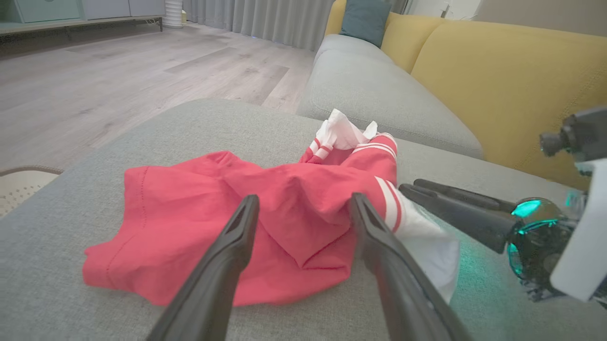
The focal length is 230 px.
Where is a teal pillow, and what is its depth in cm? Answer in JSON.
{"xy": [365, 17], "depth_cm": 229.5}
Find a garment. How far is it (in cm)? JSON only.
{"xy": [184, 197], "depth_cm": 20.1}
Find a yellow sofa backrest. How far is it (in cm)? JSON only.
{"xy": [515, 76], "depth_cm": 66.4}
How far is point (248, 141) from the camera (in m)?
0.336
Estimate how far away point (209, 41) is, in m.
2.521
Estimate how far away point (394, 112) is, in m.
0.662
